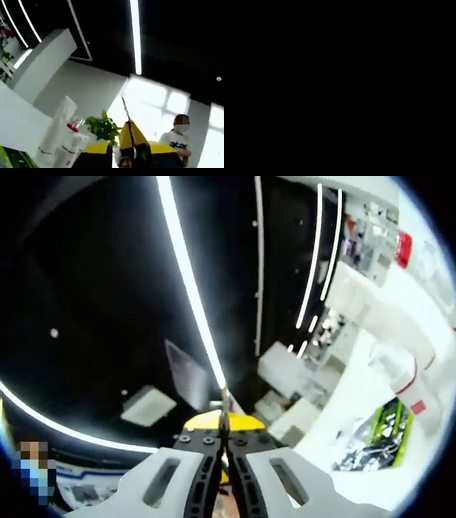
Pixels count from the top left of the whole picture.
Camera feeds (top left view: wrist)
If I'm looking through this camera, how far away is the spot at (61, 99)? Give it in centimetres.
311 cm
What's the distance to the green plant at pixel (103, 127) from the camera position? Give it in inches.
38 in
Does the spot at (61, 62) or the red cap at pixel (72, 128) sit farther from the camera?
The spot at (61, 62)
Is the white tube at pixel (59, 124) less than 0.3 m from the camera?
Yes
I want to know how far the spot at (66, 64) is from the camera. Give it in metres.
4.04 m
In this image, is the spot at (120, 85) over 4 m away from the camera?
No
